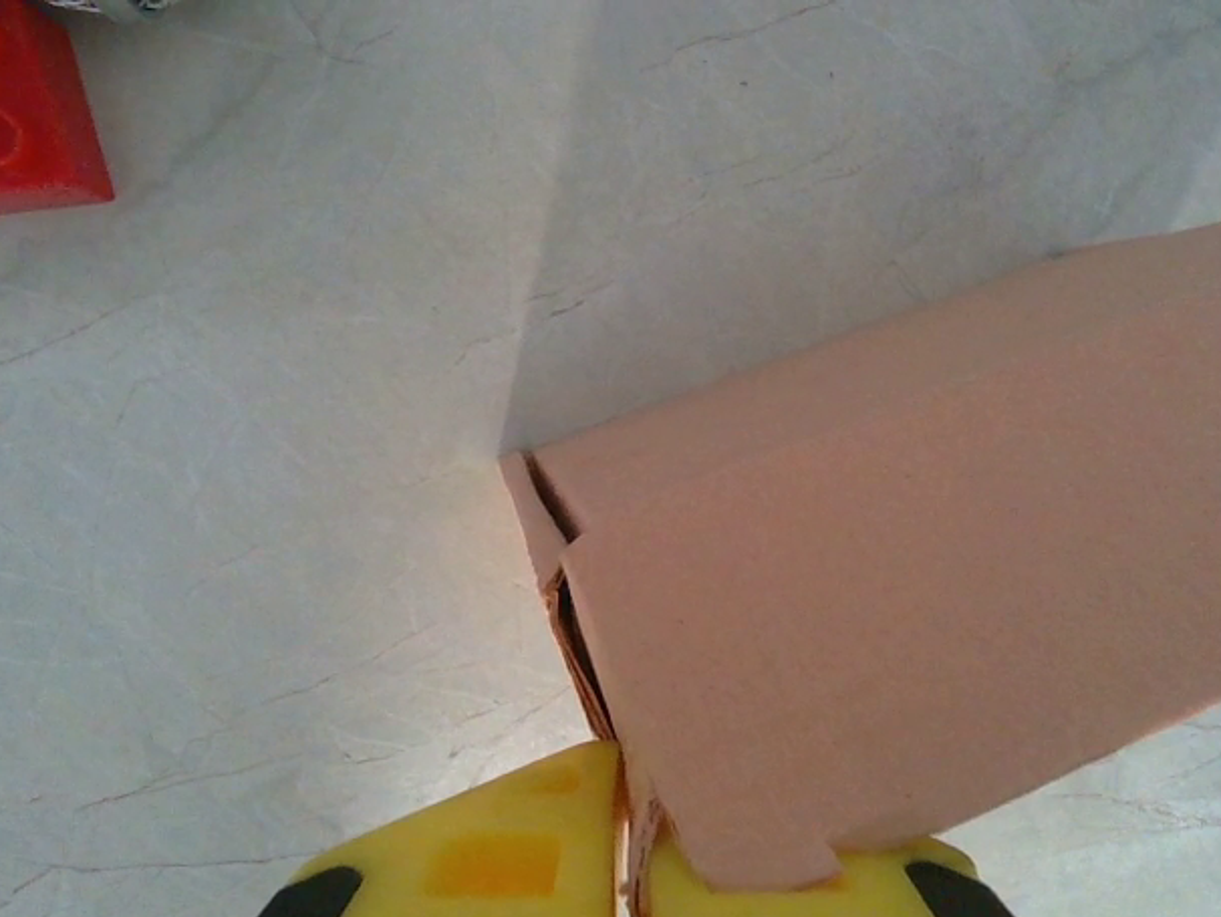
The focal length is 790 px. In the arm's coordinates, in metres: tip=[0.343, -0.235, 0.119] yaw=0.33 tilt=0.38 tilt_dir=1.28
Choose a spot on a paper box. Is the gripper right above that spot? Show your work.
Paper box: at (873, 583)
Where the gripper would land: (532, 573)
Offset right in the picture ≈ 0.020 m
Offset up in the picture ≈ 0.028 m
Picture right, in the arm's axes = (cos(yaw), sin(yaw)) = (cos(0.33), sin(0.33)) = (0.946, 0.324)
Picture up, in the arm's axes = (-sin(yaw), cos(yaw)) = (-0.324, 0.946)
Move = offset right × picture right + offset up × picture up = 0.020 × (0.946, 0.324) + 0.028 × (-0.324, 0.946) = (0.010, 0.033) m
Target = tip + move = (0.343, -0.235) + (0.010, 0.033) = (0.353, -0.202) m
Length of the move = √(0.010² + 0.033²) = 0.034 m
Lined up (within 0.02 m)? 0.034 ≥ 0.02, so no
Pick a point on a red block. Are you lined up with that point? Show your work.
Red block: at (45, 152)
Where the gripper would land: (532, 573)
Offset right in the picture ≈ -0.085 m
Offset up in the picture ≈ 0.087 m
Picture right, in the arm's axes = (cos(yaw), sin(yaw)) = (cos(0.33), sin(0.33)) = (0.946, 0.324)
Picture up, in the arm's axes = (-sin(yaw), cos(yaw)) = (-0.324, 0.946)
Move = offset right × picture right + offset up × picture up = -0.085 × (0.946, 0.324) + 0.087 × (-0.324, 0.946) = (-0.109, 0.055) m
Target = tip + move = (0.343, -0.235) + (-0.109, 0.055) = (0.234, -0.180) m
Length of the move = √((-0.109)² + 0.055²) = 0.122 m
Lined up (within 0.02 m)? 0.122 ≥ 0.02, so no
